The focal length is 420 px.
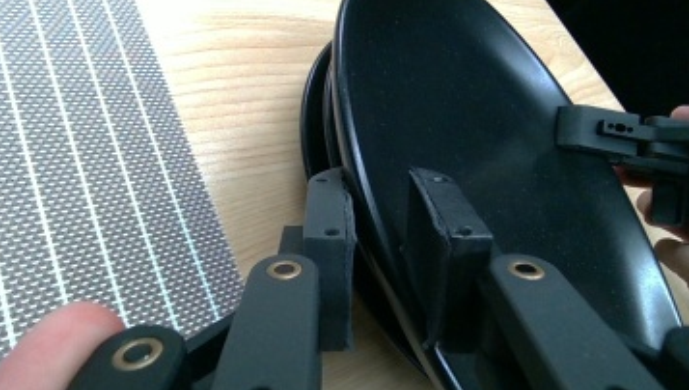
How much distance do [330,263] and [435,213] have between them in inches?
0.92

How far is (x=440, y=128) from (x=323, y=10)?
0.362ft

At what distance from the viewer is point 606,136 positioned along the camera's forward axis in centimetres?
22.4

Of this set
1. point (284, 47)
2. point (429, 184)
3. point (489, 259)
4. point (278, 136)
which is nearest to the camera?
point (489, 259)

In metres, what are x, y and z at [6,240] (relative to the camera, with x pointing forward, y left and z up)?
(0.115, 0.094, -0.013)

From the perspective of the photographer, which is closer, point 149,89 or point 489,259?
point 489,259

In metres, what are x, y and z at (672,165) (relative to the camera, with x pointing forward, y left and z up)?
(0.231, -0.182, 0.017)

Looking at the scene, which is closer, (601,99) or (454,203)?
(454,203)

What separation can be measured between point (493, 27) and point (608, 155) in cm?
9.5

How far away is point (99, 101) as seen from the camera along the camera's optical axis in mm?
147

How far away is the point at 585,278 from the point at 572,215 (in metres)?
0.034

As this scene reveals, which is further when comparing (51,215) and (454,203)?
(51,215)

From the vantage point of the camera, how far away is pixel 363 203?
0.096 m

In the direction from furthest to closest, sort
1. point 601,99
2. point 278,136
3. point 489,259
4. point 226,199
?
point 601,99 > point 278,136 > point 226,199 > point 489,259

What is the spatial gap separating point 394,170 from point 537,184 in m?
0.099

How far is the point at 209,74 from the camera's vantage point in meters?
0.180

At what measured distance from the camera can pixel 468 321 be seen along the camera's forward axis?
8.1 cm

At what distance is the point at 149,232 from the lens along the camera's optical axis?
0.449 ft

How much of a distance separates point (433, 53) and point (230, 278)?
0.473 ft

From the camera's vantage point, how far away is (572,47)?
47.2 cm

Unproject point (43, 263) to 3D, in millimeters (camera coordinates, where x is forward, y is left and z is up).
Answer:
(118, 85, -19)

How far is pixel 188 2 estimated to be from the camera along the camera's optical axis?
19.2cm

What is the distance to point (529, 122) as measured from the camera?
22.9cm
